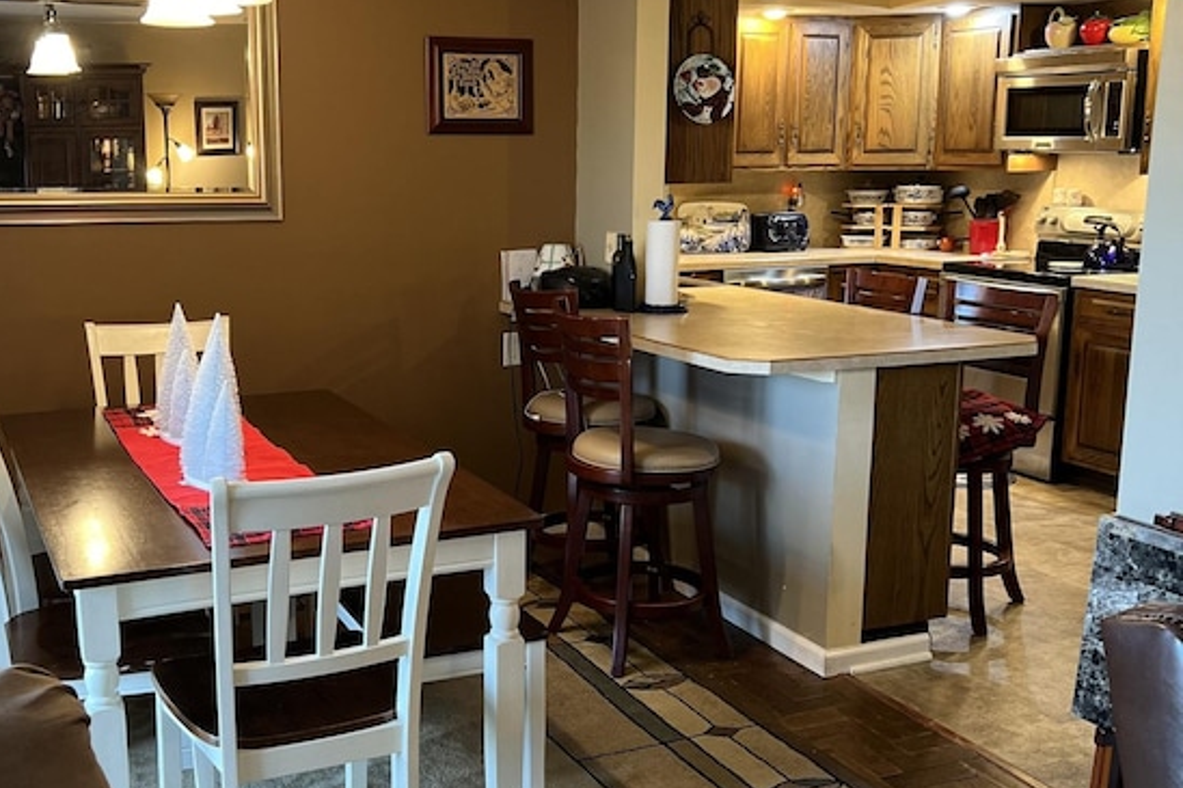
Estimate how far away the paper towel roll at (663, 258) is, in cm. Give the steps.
Edge pixels: (662, 219), (661, 310)
Actual size ≈ 30.6 cm
Size in pixels = sqrt((662 - 661)^2 + (310 - 219)^2) = 91 px
Focal length ≈ 1330 px
Distance = focal length * actual size / size in pixels = 1330 * 30.6 / 91 = 447.2 cm
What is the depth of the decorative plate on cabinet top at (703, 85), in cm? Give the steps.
Edge pixels: (704, 52), (704, 126)
Actual size ≈ 26.1 cm
Size in pixels = 126 - 52 = 74 px
Distance = focal length * actual size / size in pixels = 1330 * 26.1 / 74 = 469.1 cm
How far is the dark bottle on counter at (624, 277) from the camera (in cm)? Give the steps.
Edge pixels: (624, 233), (624, 311)
Actual size ≈ 26.9 cm
Size in pixels = 311 - 233 = 78 px
Distance = focal length * actual size / size in pixels = 1330 * 26.9 / 78 = 458.7 cm
